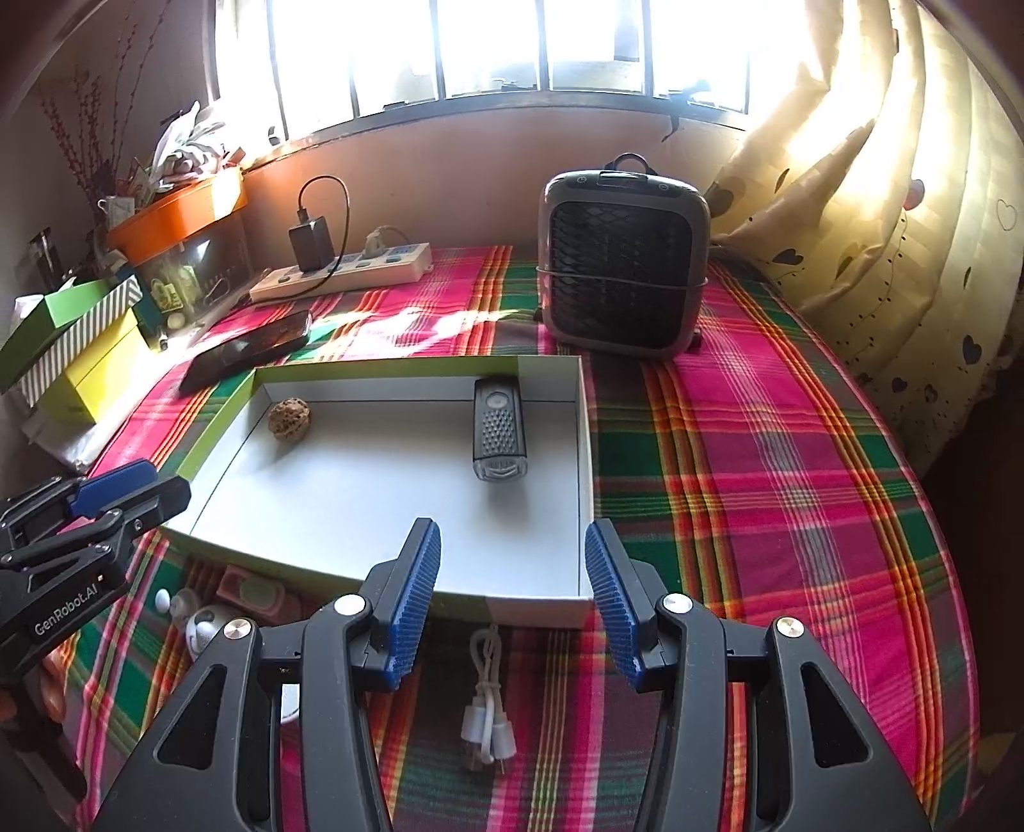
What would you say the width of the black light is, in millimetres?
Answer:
26 mm
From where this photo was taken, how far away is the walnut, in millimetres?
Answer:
224 mm
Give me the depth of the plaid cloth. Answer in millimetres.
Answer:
204 mm
